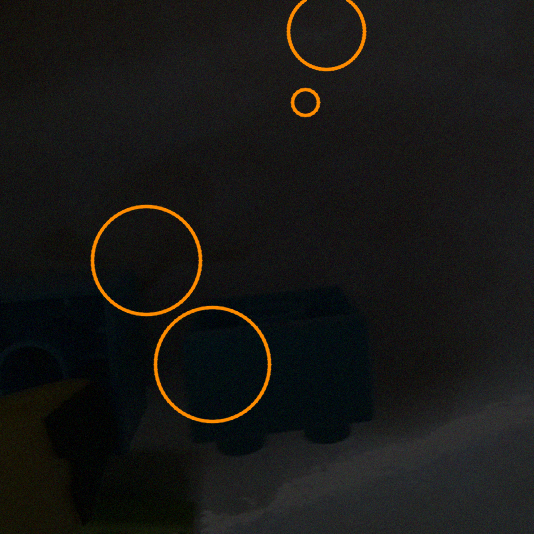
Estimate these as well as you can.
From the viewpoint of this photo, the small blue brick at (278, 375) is 0.090 metres away.
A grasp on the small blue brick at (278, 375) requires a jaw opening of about 0.031 metres.
